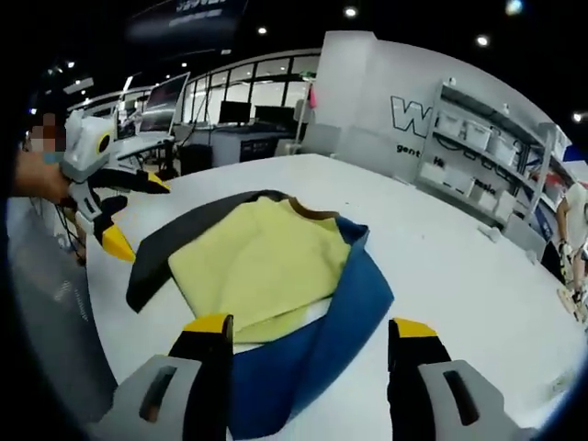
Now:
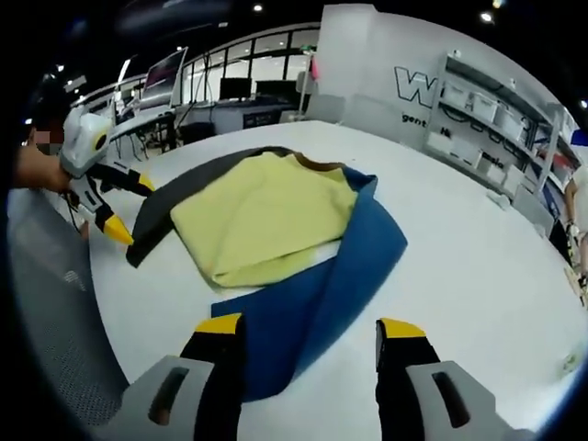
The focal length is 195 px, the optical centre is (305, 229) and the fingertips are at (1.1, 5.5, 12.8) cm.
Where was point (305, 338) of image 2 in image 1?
[296, 387]
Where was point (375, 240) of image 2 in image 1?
[363, 296]
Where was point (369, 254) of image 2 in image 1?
[357, 311]
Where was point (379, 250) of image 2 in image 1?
[367, 307]
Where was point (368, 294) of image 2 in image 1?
[354, 351]
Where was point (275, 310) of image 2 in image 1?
[269, 366]
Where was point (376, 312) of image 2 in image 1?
[360, 371]
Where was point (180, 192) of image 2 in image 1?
[177, 238]
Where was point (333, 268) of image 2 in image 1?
[322, 327]
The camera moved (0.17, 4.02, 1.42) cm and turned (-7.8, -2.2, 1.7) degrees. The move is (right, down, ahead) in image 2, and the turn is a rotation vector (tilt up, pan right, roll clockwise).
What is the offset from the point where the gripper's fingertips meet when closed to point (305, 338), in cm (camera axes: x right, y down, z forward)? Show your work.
In image 1: (296, 387)
Lens distortion: too large to triangulate
Depth by eye ≈ 13.3 cm
Right of the camera ≈ 0.0 cm
Down from the camera ≈ 8.3 cm
From the fingertips = (right, down, depth) - fingertips = (0.0, 8.3, 13.3) - (1.1, 5.5, 12.8) = (-1.1, 2.8, 0.5) cm
Would the fingertips close on that exact spot? no
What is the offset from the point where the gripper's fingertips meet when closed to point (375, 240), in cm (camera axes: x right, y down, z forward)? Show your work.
In image 1: (363, 296)
Lens distortion: too large to triangulate
Depth by eye ≈ 22.1 cm
Right of the camera ≈ 8.3 cm
Down from the camera ≈ 1.2 cm
From the fingertips = (right, down, depth) - fingertips = (8.3, 1.2, 22.1) - (1.1, 5.5, 12.8) = (7.2, -4.3, 9.3) cm
Would the fingertips close on that exact spot? no
